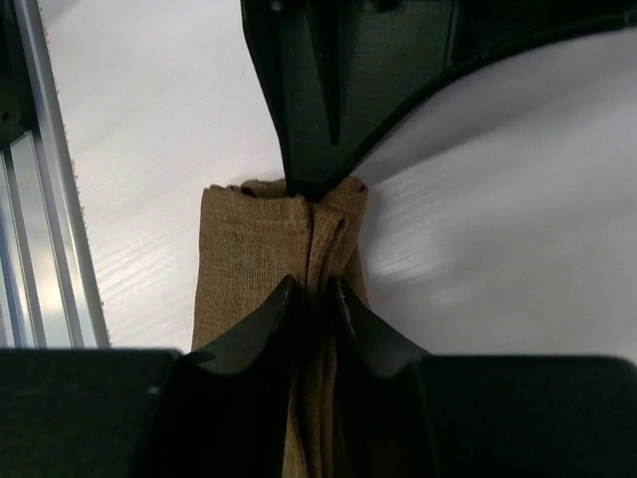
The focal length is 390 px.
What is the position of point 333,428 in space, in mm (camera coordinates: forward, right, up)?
(148, 5, -73)

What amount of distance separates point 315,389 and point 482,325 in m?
0.069

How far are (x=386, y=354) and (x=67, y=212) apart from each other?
0.238 metres

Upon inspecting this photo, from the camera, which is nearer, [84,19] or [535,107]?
[535,107]

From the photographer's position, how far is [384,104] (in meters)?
0.118

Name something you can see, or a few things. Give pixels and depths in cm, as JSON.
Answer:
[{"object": "strip", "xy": [249, 259], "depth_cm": 16.9}, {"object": "rail", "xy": [55, 199], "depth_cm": 24.4}]

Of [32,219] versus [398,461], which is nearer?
[398,461]

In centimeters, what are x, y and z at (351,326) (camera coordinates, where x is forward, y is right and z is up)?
(9.5, 0.8, -2.1)

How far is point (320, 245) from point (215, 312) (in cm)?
7.0

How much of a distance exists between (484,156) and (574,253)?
1.95 inches

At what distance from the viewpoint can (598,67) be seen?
0.477 feet

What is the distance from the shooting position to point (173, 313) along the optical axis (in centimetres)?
20.4

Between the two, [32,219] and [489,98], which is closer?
[489,98]

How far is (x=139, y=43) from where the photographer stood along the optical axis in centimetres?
23.2

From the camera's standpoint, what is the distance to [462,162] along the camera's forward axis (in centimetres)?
16.0

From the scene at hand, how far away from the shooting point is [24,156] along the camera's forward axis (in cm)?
25.8

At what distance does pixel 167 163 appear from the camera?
215 mm

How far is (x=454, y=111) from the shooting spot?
0.535ft
